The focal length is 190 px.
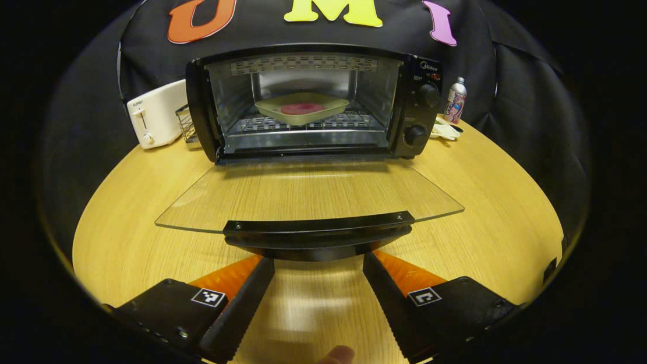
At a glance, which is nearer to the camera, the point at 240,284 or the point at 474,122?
the point at 240,284

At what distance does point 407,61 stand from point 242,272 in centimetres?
29.3

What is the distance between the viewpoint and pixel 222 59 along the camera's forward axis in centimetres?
14.7

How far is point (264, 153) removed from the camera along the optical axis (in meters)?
0.25

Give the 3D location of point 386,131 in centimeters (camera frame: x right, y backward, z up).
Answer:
(9.3, -25.1, 8.3)

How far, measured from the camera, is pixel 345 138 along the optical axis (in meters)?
0.27

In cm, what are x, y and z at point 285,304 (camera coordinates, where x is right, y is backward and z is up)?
(-3.2, -12.6, -12.0)

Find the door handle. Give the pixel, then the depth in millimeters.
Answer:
(318, 232), 106 millimeters

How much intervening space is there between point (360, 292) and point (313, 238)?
0.284 ft

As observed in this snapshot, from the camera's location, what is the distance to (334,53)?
6.50 inches

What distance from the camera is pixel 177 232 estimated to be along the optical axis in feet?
0.56

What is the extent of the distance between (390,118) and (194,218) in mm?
301

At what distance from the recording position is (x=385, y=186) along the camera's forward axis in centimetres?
24.3

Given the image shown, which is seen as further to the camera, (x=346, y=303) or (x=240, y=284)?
(x=346, y=303)

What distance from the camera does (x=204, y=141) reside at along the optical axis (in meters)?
0.22

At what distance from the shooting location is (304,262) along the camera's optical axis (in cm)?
16.1

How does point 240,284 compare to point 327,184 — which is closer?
point 240,284

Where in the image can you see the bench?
(142, 242)

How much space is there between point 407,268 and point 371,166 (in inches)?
7.74

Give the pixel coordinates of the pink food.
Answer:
(301, 108)
